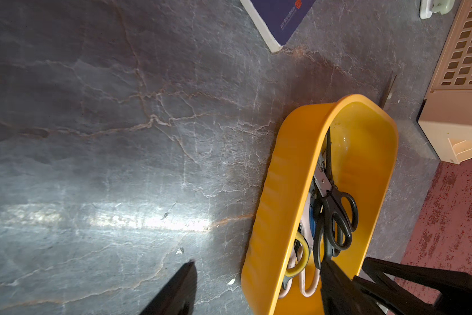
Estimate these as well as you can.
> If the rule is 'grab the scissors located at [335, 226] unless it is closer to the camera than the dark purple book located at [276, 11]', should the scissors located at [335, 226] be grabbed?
Yes
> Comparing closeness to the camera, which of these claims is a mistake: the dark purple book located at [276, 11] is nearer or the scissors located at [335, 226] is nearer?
The scissors is nearer
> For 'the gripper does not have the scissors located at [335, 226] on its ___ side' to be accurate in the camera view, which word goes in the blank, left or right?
Left
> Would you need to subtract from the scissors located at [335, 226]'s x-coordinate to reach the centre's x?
Yes
